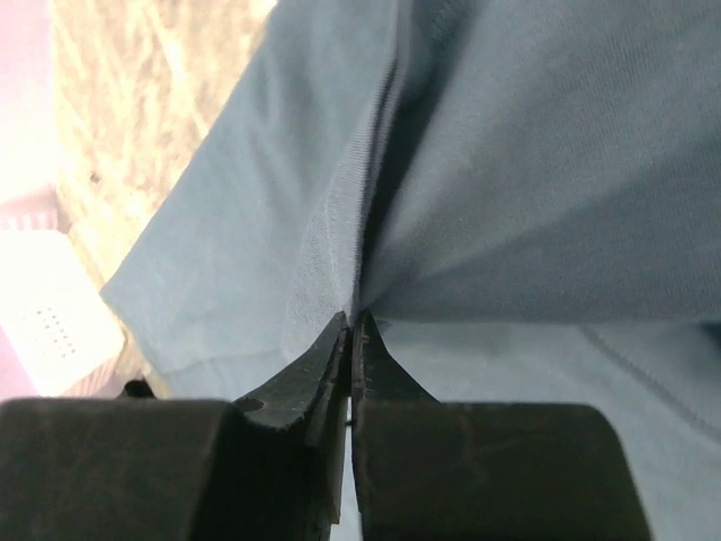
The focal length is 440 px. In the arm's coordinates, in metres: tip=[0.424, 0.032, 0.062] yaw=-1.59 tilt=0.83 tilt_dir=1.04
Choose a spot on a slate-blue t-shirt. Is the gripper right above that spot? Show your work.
Slate-blue t-shirt: at (531, 169)
Where the gripper would land: (391, 301)
Error right in the picture ≈ 0.038 m
Error up in the picture ≈ 0.054 m
Picture right, in the arm's axes = (cos(yaw), sin(yaw)) = (cos(-1.59), sin(-1.59)) = (-0.019, -1.000)
Picture up, in the arm's axes = (-sin(yaw), cos(yaw)) = (1.000, -0.019)
Move = error right · picture right + error up · picture up = 0.038 · (-0.019, -1.000) + 0.054 · (1.000, -0.019) = (0.053, -0.039) m
New position = tip + move = (0.424, 0.032) + (0.053, -0.039) = (0.477, -0.007) m
Length of the move = √(0.053² + (-0.039)²) = 0.066 m
Lined up (within 0.02 m)? 0.066 ≥ 0.02, so no
